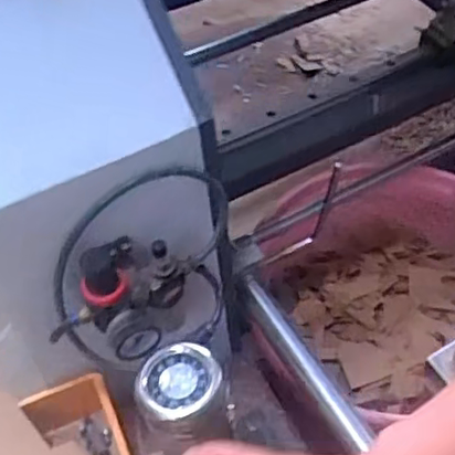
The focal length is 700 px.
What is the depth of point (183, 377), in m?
0.536
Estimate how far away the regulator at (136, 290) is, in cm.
59.1
